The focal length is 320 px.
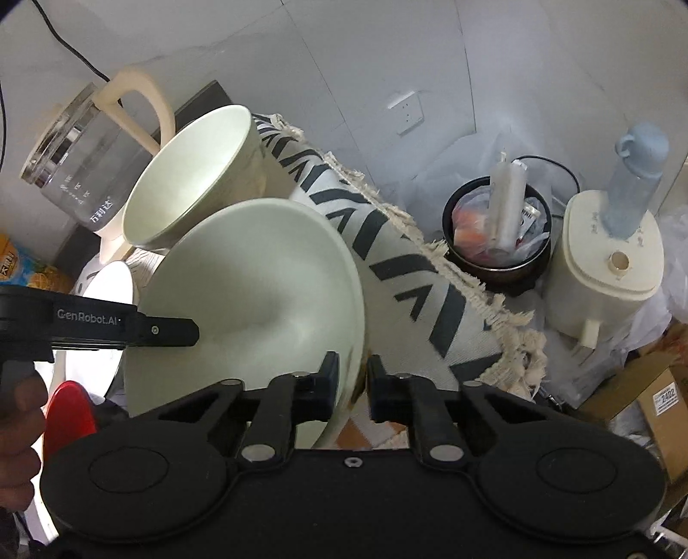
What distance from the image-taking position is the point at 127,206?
241 mm

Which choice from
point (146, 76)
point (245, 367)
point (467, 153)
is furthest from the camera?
point (467, 153)

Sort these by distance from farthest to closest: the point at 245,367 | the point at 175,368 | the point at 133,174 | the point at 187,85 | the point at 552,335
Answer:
the point at 552,335, the point at 187,85, the point at 133,174, the point at 245,367, the point at 175,368

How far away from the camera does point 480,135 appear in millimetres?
757

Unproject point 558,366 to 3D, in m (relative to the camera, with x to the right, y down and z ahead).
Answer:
(0.382, 0.155, 0.493)

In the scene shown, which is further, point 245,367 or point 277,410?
point 245,367

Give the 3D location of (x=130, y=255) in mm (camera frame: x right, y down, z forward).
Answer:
(-285, -35, 337)

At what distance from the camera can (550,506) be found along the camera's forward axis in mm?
35

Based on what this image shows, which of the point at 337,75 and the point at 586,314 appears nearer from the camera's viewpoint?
the point at 586,314

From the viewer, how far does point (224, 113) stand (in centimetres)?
24.6

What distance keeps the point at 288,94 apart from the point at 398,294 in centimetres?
48.4

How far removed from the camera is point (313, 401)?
0.304 ft

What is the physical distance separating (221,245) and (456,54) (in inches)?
30.05

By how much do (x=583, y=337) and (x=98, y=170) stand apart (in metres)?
0.746

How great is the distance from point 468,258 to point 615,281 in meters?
0.291

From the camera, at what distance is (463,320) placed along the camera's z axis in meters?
0.175

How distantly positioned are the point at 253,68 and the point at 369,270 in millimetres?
449

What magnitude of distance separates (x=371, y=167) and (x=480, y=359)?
0.647 metres

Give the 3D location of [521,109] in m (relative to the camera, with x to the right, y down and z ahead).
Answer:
(0.403, -0.416, 0.611)

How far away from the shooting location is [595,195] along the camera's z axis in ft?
1.359

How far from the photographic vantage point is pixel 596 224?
15.62 inches

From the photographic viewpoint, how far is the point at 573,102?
459 millimetres

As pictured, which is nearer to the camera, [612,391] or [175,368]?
[175,368]
